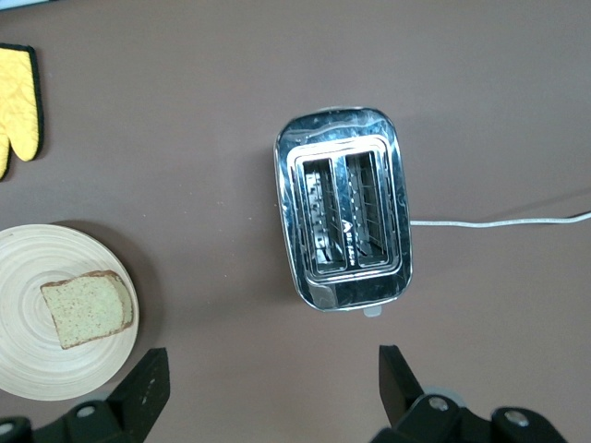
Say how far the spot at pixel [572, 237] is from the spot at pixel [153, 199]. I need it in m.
0.732 metres
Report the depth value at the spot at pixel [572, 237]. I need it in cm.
62.2 centimetres
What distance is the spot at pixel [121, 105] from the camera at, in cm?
59.0 centimetres
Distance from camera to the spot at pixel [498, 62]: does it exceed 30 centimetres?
Yes
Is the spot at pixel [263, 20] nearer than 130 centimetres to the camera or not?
Yes
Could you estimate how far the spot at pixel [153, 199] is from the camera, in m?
0.608 metres
